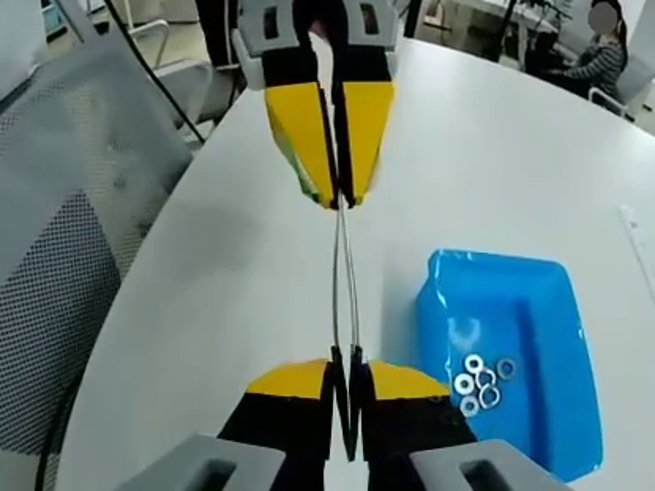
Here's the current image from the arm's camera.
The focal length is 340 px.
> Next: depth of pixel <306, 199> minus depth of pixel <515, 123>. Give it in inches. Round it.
-6 inches
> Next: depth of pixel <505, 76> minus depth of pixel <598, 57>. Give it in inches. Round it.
-25 inches
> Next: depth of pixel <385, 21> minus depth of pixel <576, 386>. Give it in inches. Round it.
-2 inches
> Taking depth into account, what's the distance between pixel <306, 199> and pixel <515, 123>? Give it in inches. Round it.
15 inches
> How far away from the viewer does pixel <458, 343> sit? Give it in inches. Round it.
9 inches
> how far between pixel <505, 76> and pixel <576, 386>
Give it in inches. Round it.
26 inches
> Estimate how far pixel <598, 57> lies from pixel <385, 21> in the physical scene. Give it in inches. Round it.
84 inches
